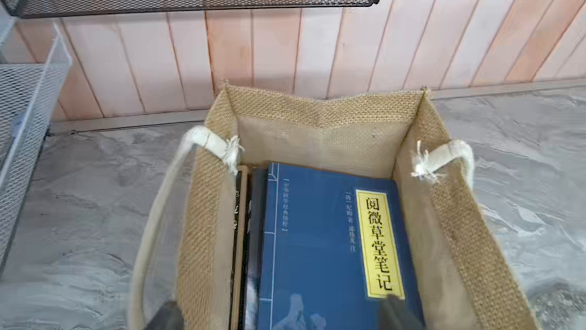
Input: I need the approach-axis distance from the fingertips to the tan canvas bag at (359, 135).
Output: Along the tool axis, the tan canvas bag sits beyond the tool tip by 7.8 in.
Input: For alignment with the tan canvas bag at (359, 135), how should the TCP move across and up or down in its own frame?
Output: In gripper coordinates, pointing the fingers straight at the tan canvas bag at (359, 135) calls for a shift of 2.7 in to the right and 2.4 in down.
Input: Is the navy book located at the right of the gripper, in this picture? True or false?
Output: True.
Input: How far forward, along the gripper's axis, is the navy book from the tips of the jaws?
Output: Along the tool axis, the navy book sits beyond the tool tip by 5.8 in.
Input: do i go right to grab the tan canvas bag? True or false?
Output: True.
